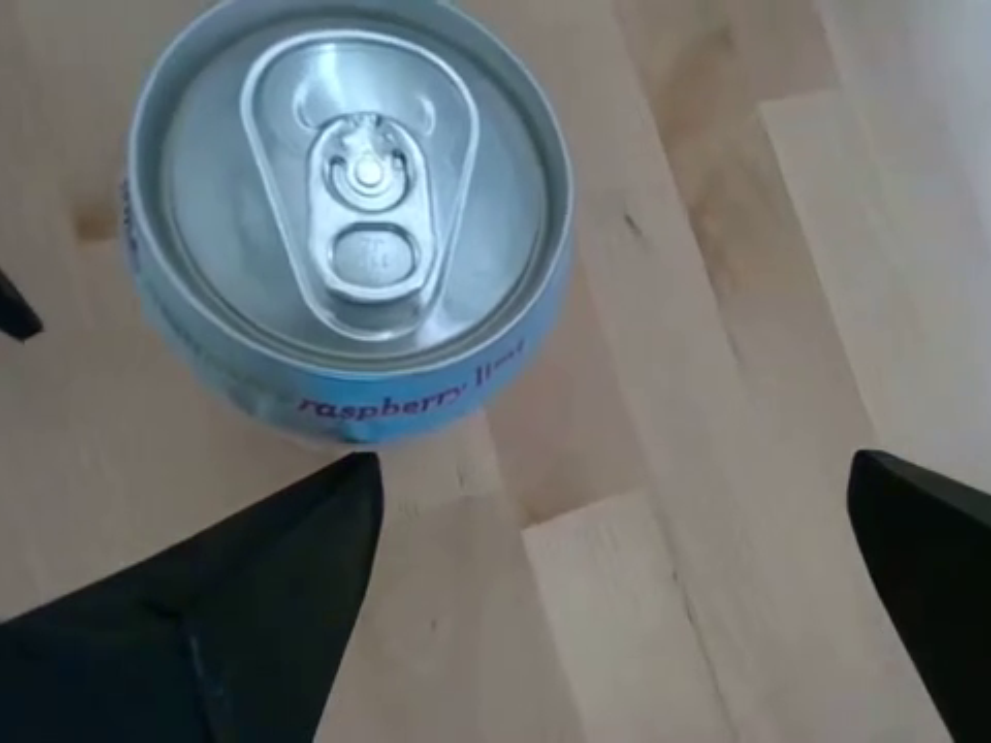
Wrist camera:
Input: How much must you move, and which ways, to put your fingers on the can at pixel (349, 186) (centimetres)? No need to be exact.
Output: 4 centimetres left, 5 centimetres up, 0 centimetres forward
